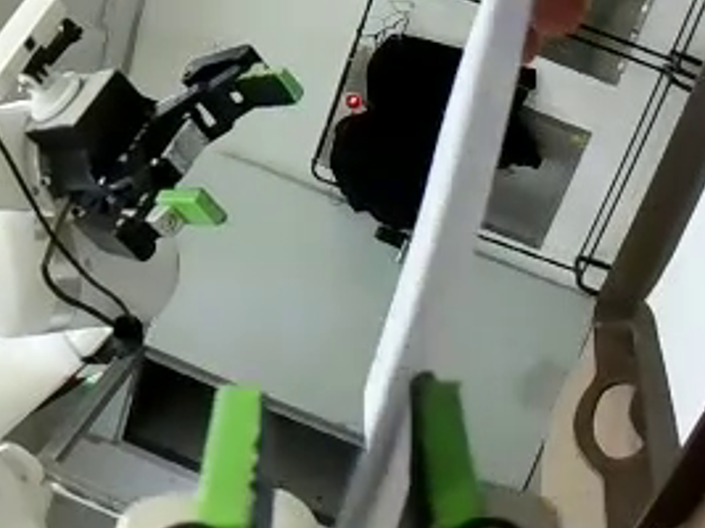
1. depth check: the surface at (352, 323) vs the surface at (666, 1), which is farther
the surface at (352, 323)
2. Where along the depth axis is the surface at (532, 339), counting from the camera?
4.96 metres
3. How far away from the viewer does the surface at (302, 159) sit?
4.85 metres
4. what is distance of the surface at (191, 415) to the camera
5.51 metres
